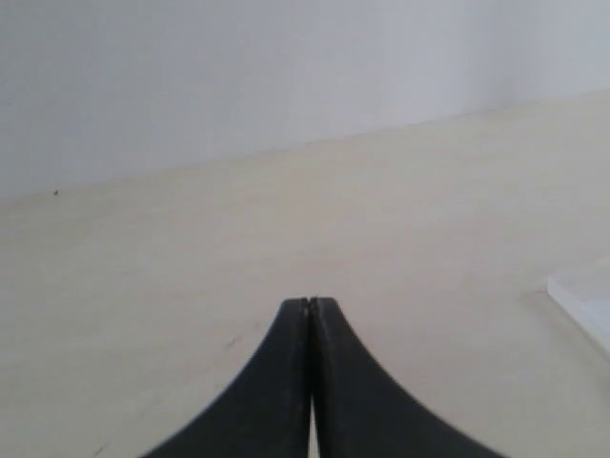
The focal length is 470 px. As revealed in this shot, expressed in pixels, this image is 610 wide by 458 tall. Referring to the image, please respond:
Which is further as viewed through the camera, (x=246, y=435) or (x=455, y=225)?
(x=455, y=225)

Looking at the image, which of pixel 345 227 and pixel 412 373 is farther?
pixel 345 227

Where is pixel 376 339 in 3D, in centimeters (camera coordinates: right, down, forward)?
(5.8, 10.3, 36.9)

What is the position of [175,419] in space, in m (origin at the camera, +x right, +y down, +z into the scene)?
(-0.089, 0.147, 0.329)

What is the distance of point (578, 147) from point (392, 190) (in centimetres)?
24.6

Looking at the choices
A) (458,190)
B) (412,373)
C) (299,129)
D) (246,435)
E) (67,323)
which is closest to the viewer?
(246,435)

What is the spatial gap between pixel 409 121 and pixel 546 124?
0.186 metres

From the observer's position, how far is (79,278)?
48.3 cm

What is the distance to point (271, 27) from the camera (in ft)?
1.950

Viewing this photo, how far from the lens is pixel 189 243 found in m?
0.512

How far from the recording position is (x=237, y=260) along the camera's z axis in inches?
18.75

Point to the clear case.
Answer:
(583, 296)

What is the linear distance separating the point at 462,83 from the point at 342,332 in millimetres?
658

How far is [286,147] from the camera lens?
2.244 ft

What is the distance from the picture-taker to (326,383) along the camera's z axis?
80mm

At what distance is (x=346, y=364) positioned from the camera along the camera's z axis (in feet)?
0.274

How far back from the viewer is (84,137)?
2.054 feet

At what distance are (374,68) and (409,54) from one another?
5.1cm
